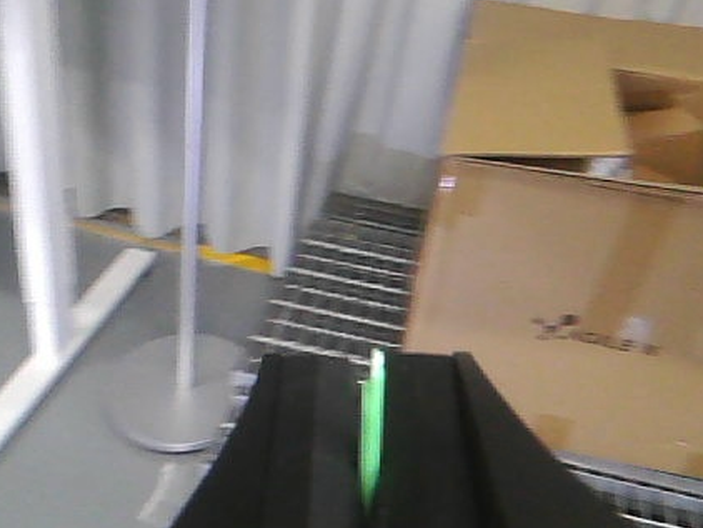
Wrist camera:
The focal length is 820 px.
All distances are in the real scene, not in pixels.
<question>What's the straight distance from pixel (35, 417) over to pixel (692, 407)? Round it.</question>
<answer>~1.1 m</answer>
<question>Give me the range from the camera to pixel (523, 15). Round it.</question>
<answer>~1.5 m</answer>
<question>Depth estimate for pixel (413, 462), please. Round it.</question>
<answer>~0.1 m</answer>
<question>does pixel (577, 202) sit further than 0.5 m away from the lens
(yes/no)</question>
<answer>yes</answer>
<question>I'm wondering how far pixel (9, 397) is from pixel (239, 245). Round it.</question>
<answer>~0.6 m</answer>
